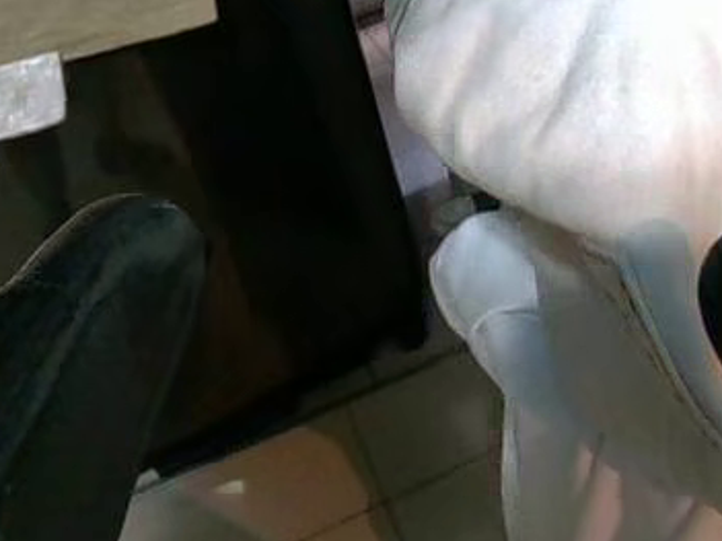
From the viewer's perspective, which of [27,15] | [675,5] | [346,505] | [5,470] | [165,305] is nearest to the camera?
[5,470]

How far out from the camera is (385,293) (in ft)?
2.678

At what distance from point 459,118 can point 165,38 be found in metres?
0.460

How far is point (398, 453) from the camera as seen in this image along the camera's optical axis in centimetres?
83.8

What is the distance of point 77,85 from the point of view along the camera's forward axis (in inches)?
22.51

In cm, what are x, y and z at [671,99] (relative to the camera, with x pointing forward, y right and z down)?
(13.2, 5.0, -2.8)

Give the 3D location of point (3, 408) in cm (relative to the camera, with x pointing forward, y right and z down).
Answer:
(6.3, -2.6, 1.0)

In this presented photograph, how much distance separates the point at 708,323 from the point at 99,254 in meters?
0.074

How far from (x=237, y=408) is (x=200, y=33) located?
1.371 ft

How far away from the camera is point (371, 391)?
0.879m

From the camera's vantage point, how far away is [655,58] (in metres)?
0.134

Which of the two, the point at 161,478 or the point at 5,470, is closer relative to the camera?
the point at 5,470

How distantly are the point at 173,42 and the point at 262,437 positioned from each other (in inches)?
17.62

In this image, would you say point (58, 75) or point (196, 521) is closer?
point (58, 75)

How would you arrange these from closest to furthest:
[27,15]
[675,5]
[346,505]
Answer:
[675,5] < [27,15] < [346,505]

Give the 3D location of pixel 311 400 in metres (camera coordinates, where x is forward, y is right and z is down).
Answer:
(0.868, -0.051, 0.130)

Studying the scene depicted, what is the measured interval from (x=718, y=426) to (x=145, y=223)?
9.1 centimetres

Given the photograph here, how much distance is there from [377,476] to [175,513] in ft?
0.671

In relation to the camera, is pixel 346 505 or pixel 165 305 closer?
pixel 165 305

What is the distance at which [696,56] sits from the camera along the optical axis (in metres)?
0.132

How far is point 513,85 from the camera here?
14.5cm

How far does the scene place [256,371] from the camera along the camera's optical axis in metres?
0.839

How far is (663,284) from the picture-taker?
0.424 feet
